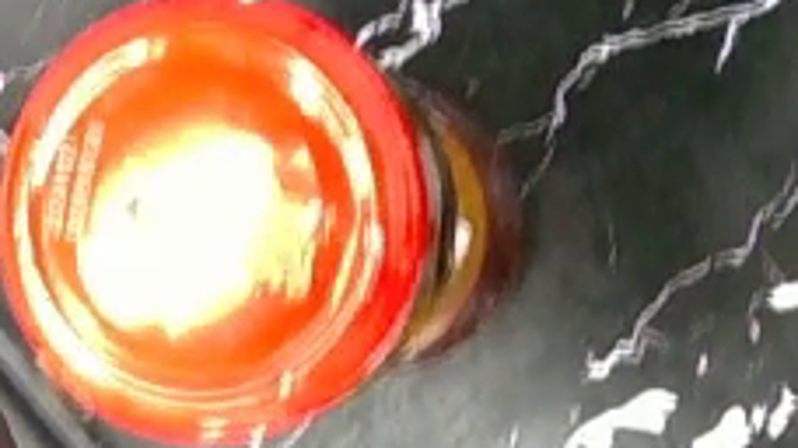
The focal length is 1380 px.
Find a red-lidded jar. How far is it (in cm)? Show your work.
Location: (250, 218)
Endpoints: (138, 6), (343, 396)
Size in pixels = sqrt((343 - 138)**2 + (396 - 6)**2) = 441 px
Physical size ~ 6.4 cm
Depth = focal length * physical size / size in pixels = 1380 * 6.4 / 441 = 20.0 cm
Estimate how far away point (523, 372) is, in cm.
32.6
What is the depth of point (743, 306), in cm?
31.5
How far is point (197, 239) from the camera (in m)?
0.195
